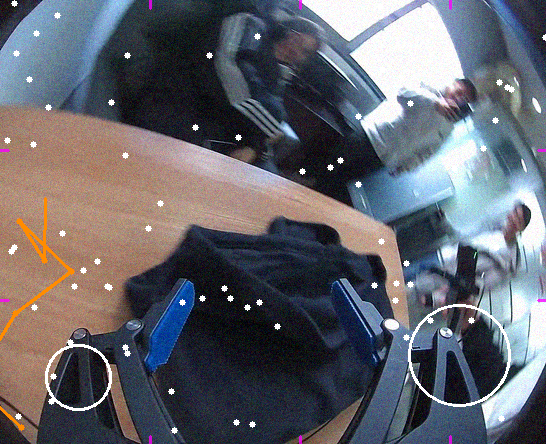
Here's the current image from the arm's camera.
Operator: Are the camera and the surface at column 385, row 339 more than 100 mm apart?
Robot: No.
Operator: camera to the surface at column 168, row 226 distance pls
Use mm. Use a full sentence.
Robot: The image puts the surface at column 168, row 226 at a depth of 266 mm.
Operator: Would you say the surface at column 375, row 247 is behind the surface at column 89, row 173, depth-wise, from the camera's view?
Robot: Yes.
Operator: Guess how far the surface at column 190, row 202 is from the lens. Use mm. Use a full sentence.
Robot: Relative to the camera, the surface at column 190, row 202 sits at a depth of 299 mm.
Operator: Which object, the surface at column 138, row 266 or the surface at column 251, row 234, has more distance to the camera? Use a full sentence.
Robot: As for the surface at column 138, row 266 and the surface at column 251, row 234, the farther away is the surface at column 251, row 234.
